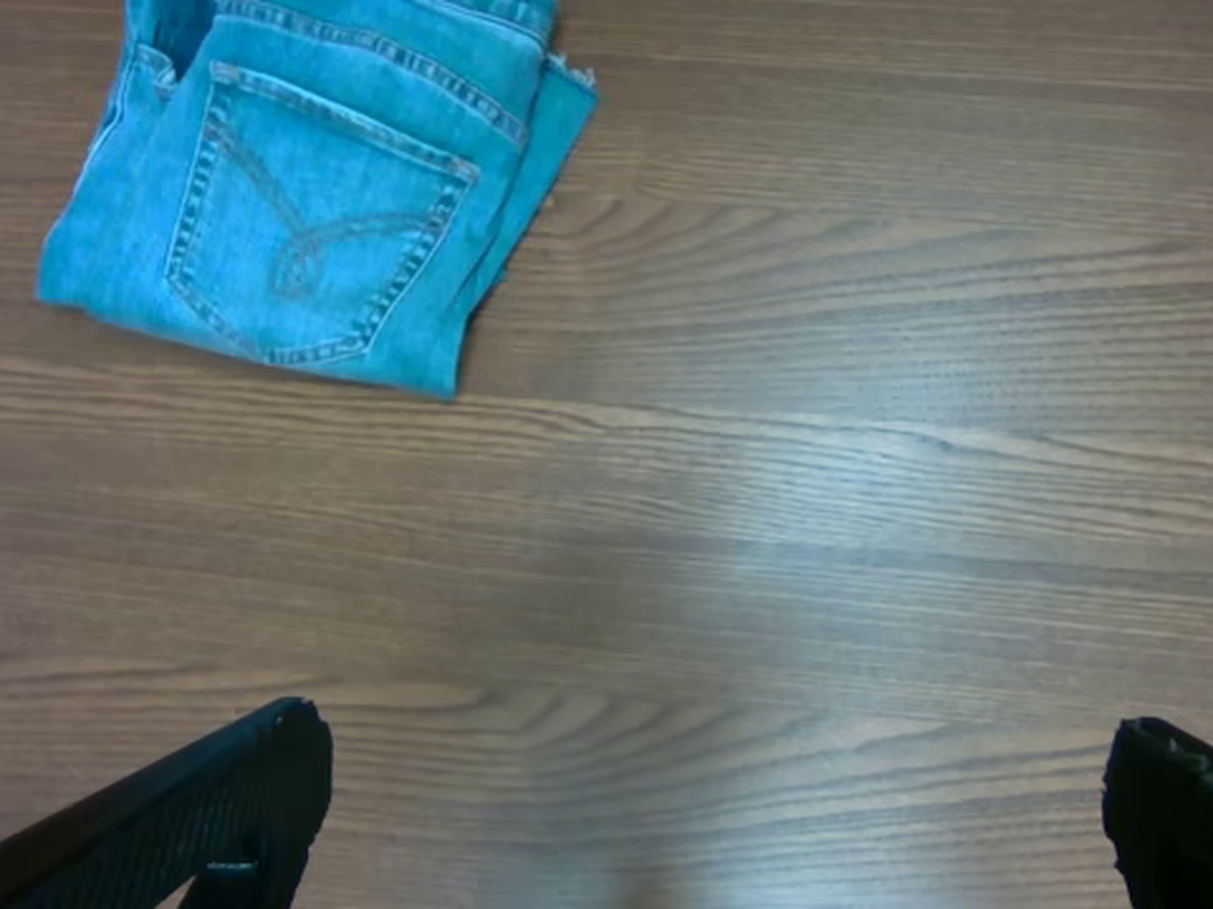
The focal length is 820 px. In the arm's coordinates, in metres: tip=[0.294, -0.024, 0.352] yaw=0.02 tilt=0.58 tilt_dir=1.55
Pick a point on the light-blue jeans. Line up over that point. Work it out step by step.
Light-blue jeans: pixel (304, 188)
Spot straight below the gripper: (702, 598)
Error right in the picture ≈ -0.207 m
Error up in the picture ≈ 0.208 m
Picture right, in the arm's axes = (cos(yaw), sin(yaw)) = (cos(0.02), sin(0.02)) = (1.000, 0.020)
Picture up, in the arm's axes = (-sin(yaw), cos(yaw)) = (-0.020, 1.000)
Move = error right · picture right + error up · picture up = -0.207 · (1.000, 0.020) + 0.208 · (-0.020, 1.000) = (-0.211, 0.204) m
New position = tip + move = (0.294, -0.024) + (-0.211, 0.204) = (0.083, 0.180) m
Length of the move = √((-0.211)² + 0.204²) = 0.293 m
Lined up before moving (within 0.02 m)? 0.293 ≥ 0.02, so no
